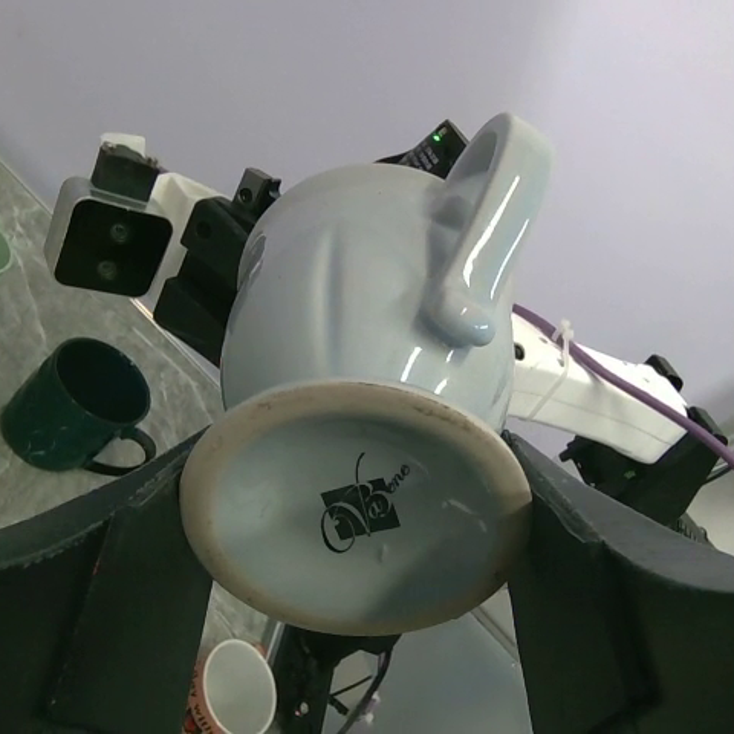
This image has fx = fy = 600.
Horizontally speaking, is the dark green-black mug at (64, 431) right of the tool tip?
no
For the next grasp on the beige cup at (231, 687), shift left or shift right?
From what I can see, left.
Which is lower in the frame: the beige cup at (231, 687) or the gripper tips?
The beige cup at (231, 687) is lower in the frame.
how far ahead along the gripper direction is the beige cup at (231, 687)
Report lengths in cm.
1.8 centimeters forward.
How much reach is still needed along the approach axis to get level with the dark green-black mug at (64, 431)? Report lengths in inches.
The dark green-black mug at (64, 431): 7.0 inches.
